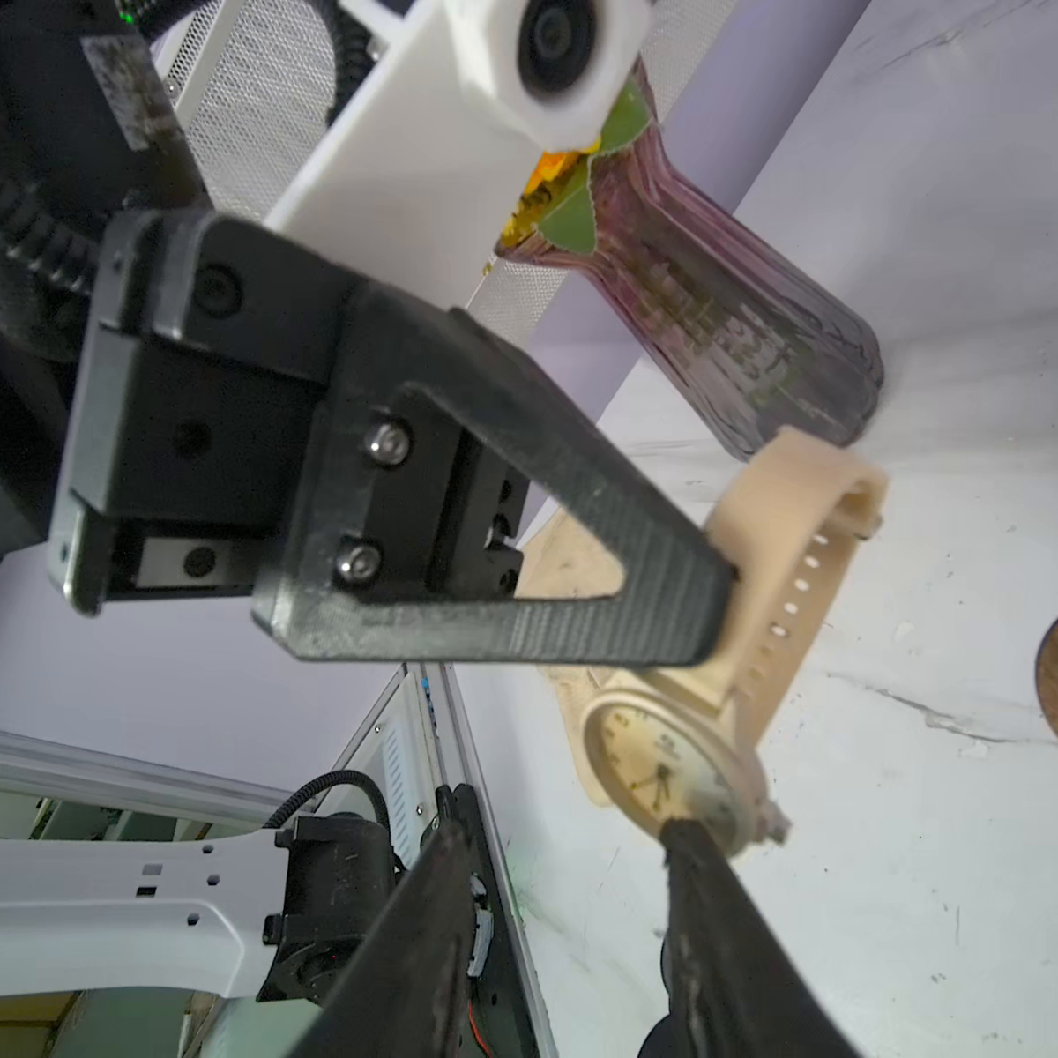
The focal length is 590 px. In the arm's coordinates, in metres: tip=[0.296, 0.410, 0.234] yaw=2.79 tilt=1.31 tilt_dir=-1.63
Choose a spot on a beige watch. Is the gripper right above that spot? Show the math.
Beige watch: pixel (659, 776)
Spot straight below the gripper: (1028, 978)
Offset right in the picture ≈ 0.017 m (as if seen from straight overhead; perspective puts the point's pixel left of the landing spot)
Offset up in the picture ≈ 0.009 m
Picture right, in the arm's axes = (cos(yaw), sin(yaw)) = (cos(2.79), sin(2.79)) = (-0.939, 0.344)
Picture up, in the arm's axes = (-sin(yaw), cos(yaw)) = (-0.344, -0.939)
Move = offset right · picture right + offset up · picture up = 0.017 · (-0.939, 0.344) + 0.009 · (-0.344, -0.939) = (-0.019, -0.003) m
New position = tip + move = (0.296, 0.410) + (-0.019, -0.003) = (0.277, 0.407) m
Distance to move = √((-0.019)² + (-0.003)²) = 0.019 m
Lined up (within 0.02 m)? 0.019 < 0.02, so yes
